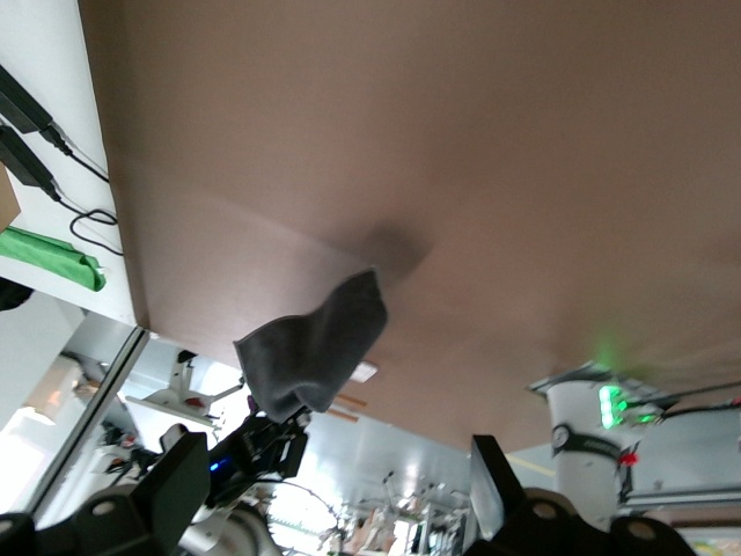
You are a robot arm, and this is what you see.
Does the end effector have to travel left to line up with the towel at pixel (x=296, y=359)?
Yes

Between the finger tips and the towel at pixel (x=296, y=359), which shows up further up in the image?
The towel at pixel (x=296, y=359)

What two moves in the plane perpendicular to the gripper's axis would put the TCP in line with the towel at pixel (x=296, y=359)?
Left: 8.7 cm / down: 9.7 cm

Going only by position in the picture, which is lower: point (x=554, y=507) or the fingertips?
Point (x=554, y=507)

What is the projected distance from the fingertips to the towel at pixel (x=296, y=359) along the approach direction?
Around 42.8 cm

